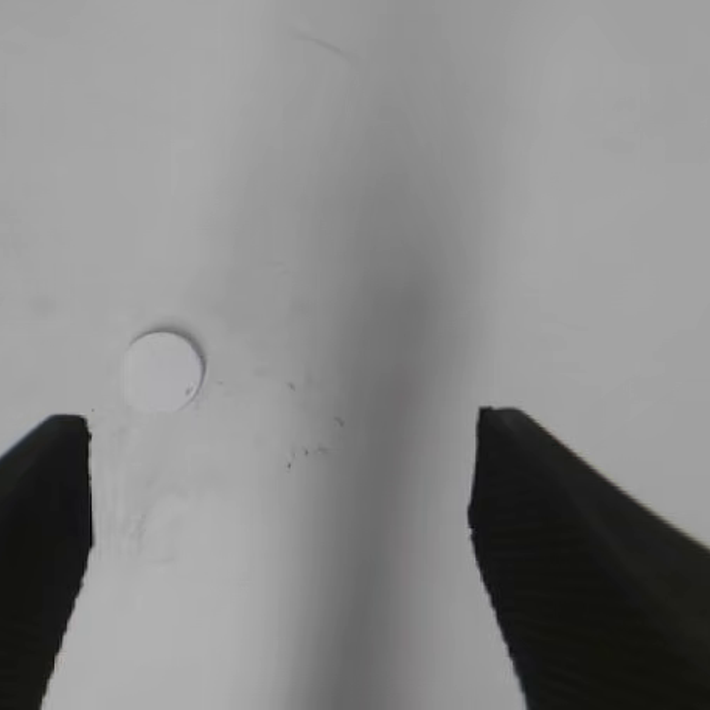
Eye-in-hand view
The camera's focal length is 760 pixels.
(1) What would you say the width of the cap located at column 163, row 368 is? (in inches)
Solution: 1.6
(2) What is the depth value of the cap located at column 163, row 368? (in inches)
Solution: 14.4
